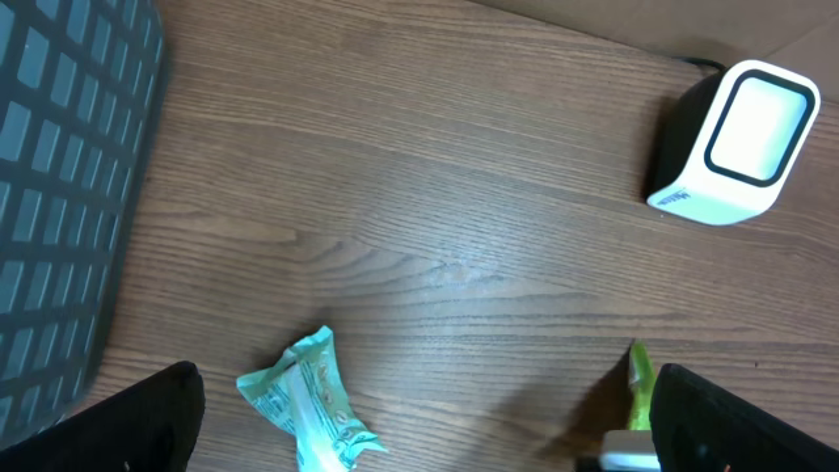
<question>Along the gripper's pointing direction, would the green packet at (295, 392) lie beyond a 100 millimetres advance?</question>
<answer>yep</answer>
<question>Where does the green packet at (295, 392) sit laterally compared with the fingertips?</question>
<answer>left 3.6 inches</answer>
